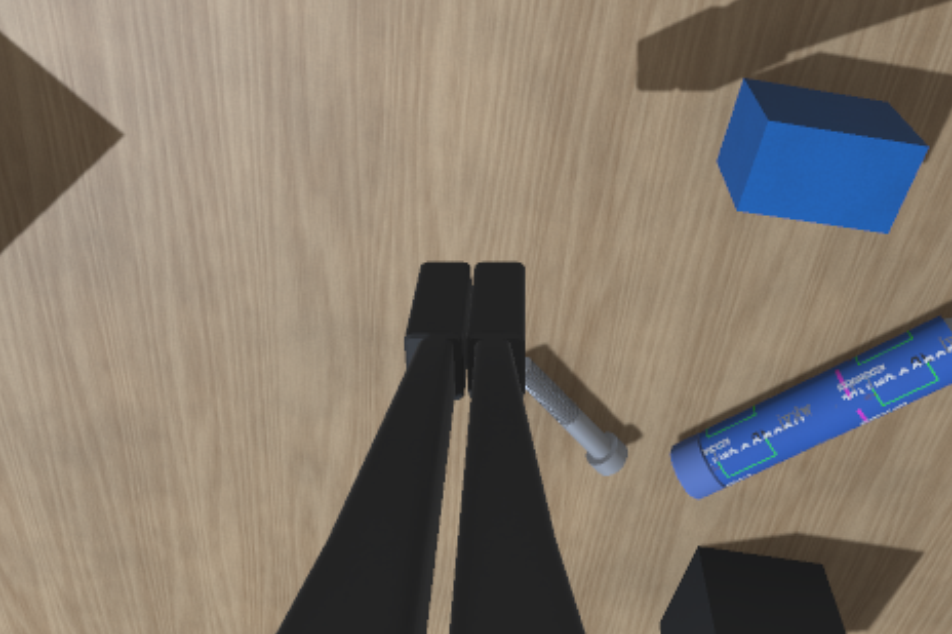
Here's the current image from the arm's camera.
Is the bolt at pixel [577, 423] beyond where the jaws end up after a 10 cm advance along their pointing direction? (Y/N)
N
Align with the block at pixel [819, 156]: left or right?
Right
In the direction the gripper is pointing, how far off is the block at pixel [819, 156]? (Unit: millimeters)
42 mm
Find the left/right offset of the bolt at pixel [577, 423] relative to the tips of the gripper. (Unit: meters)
Right: 0.026 m
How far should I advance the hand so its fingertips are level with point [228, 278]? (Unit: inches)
2.9 in
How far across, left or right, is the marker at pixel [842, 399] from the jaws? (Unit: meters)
Right: 0.104 m
